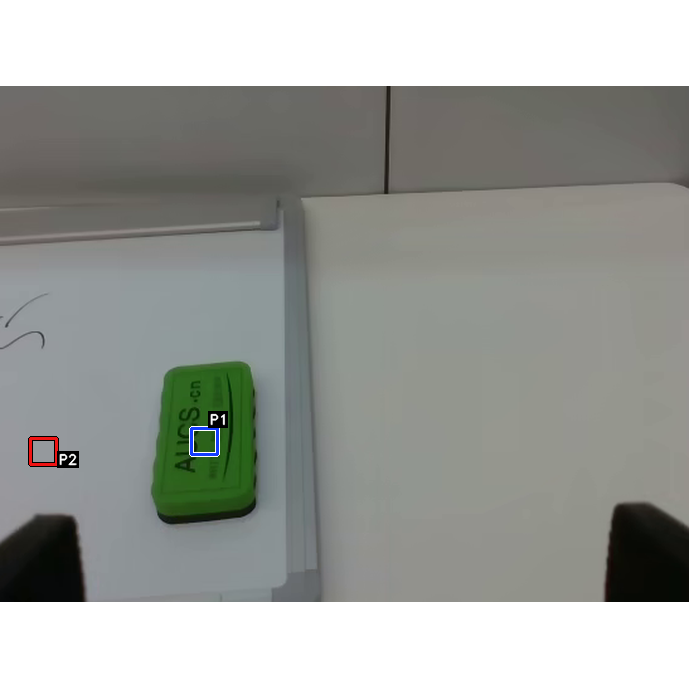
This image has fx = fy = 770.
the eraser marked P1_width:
57 millimetres
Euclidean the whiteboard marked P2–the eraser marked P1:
111 millimetres
